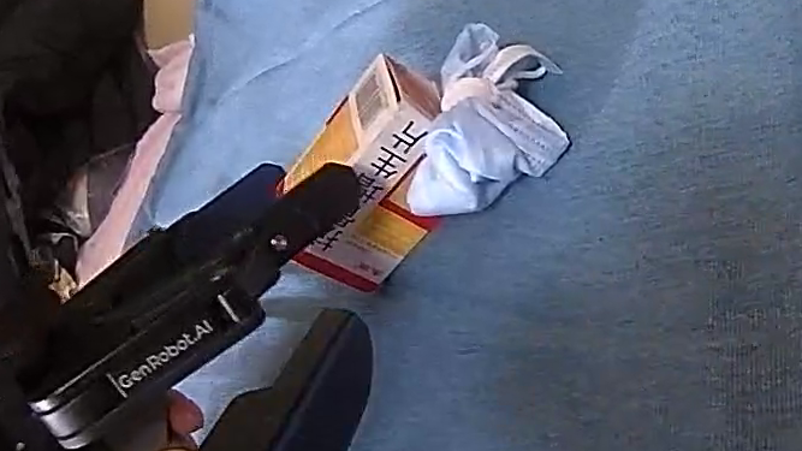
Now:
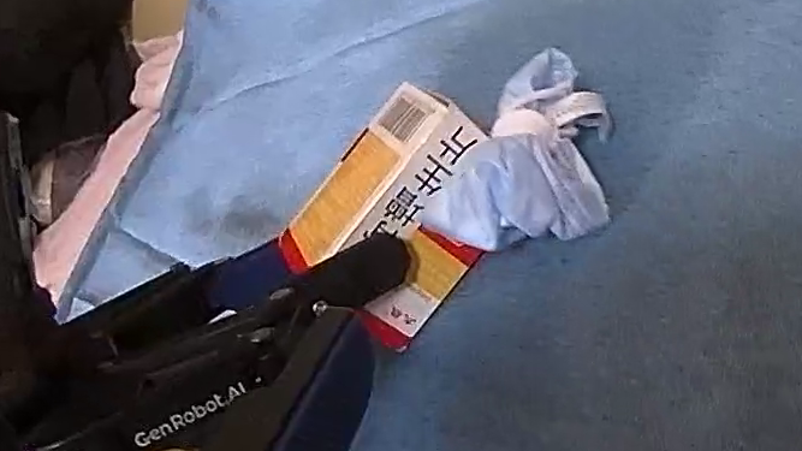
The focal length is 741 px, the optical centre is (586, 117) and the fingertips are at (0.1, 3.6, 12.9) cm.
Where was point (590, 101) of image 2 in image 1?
[522, 53]
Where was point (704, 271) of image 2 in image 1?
[670, 168]
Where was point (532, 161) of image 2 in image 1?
[478, 118]
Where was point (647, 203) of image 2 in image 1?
[615, 116]
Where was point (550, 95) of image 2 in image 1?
[480, 62]
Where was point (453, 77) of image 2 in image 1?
[441, 32]
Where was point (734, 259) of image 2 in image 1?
[696, 154]
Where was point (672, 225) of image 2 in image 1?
[639, 132]
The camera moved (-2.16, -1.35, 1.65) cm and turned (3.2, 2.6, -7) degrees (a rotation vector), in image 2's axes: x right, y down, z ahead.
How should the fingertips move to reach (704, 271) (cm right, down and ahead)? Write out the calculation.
In image 1: (670, 168)
Lens distortion: small
Corrected for the turn = (670, 168) rotated by (-3.2, -2.6, 7) degrees = (627, 217)
Disparity in x = 627 − 704 = -77 px
Pixels from centre = 627 − 586 = 41 px
Depth = (focal length × move right − pixels from centre × move ahead) / disparity = (741 × (-2.16) − 41 × 1.65) / (-77) = (-1600.56 − 67.65) / (-77) = -1668.21 / (-77) = 21.7 cm
Right of the camera = (x − centre x) × depth / focal length = (704 − 586) × 21.7 / 741 = 3.5 cm
Down from the camera = (y − centre y) × depth / focal length = (271 − 117) × 21.7 / 741 = 4.5 cm
Offset = (right, down, depth) − fingertips = (3.5, 4.5, 21.7) − (0.1, 3.6, 12.9) = (3.4, 0.9, 8.8) cm
Would the fingertips close on that exact spot? no
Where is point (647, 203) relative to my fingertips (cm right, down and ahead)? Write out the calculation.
In image 1: (615, 116)
Lens distortion: small
Corrected for the turn = (615, 116) rotated by (-3.2, -2.6, 7) degrees = (579, 159)
Disparity in x = 579 − 647 = -68 px
Pixels from centre = 579 − 586 = -7 px
Depth = (focal length × move right − pixels from centre × move ahead) / disparity = (741 × (-2.16) − (-7) × 1.65) / (-68) = (-1600.56 − (-11.55)) / (-68) = -1589.01 / (-68) = 23.4 cm
Right of the camera = (x − centre x) × depth / focal length = (647 − 586) × 23.4 / 741 = 1.9 cm
Down from the camera = (y − centre y) × depth / focal length = (203 − 117) × 23.4 / 741 = 2.7 cm
Offset = (right, down, depth) − fingertips = (1.9, 2.7, 23.4) − (0.1, 3.6, 12.9) = (1.8, -0.9, 10.5) cm
Would the fingertips close on that exact spot? no
